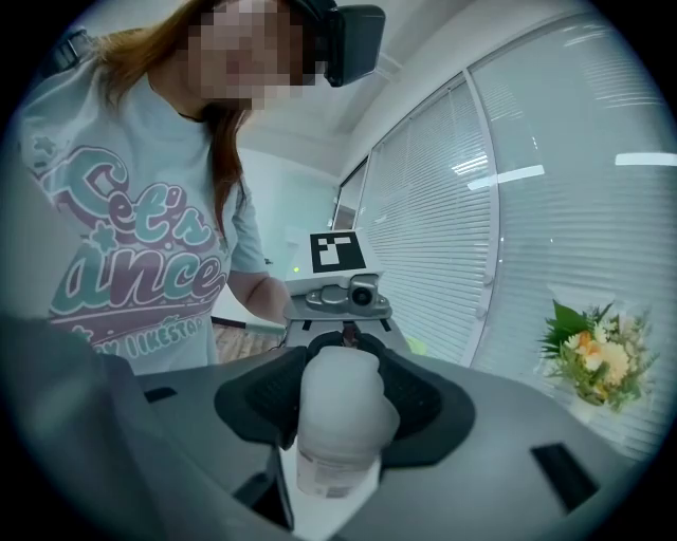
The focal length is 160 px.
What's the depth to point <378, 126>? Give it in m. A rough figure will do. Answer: 1.27 m.
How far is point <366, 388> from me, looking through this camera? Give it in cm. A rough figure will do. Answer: 8 cm.
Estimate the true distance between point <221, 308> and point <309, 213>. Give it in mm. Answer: 1902 mm.
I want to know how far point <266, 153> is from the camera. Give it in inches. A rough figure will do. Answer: 77 in.
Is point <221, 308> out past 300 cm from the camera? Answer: No.
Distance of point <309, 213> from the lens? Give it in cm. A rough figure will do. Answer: 216 cm.
